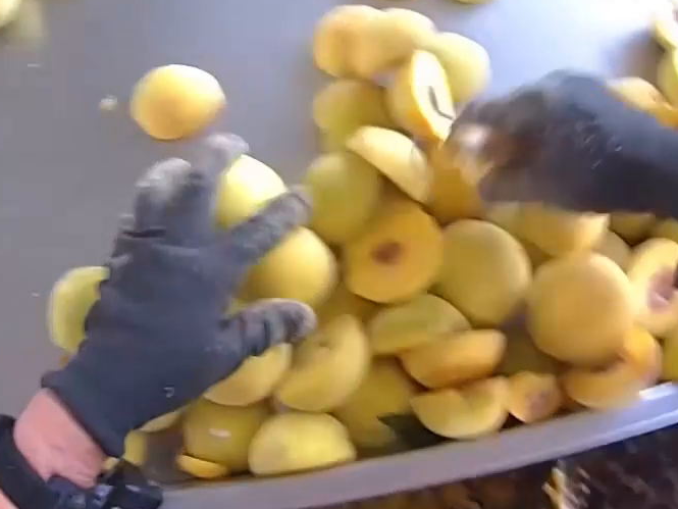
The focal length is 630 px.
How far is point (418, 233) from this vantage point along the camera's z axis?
15.36 inches

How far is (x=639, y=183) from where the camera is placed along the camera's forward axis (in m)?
0.29

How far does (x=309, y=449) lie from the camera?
0.35 metres

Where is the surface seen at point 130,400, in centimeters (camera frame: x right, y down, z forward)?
(-10.2, 7.1, 29.0)

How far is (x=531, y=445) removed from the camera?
0.36 m

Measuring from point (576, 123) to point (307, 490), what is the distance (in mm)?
254

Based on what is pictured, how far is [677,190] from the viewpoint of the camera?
0.923ft

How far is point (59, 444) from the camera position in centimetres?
26.8

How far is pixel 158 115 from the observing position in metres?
0.46

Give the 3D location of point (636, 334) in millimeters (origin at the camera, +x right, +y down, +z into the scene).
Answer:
(186, 49, 360)

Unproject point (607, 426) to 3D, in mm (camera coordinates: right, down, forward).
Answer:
(170, 107, 361)

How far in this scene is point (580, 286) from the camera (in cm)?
36.1

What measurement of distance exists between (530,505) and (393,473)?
0.38 m

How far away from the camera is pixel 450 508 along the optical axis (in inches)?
24.98
